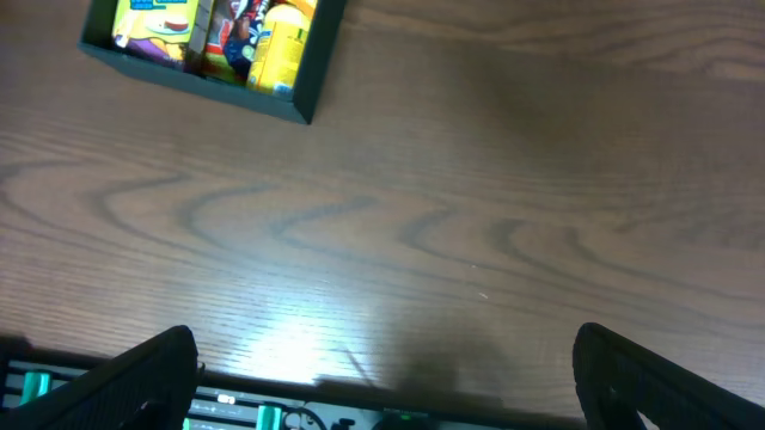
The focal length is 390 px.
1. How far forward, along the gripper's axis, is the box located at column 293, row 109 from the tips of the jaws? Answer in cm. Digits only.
28.9
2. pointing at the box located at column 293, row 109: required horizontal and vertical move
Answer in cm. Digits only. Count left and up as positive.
[8.0, 1.1]
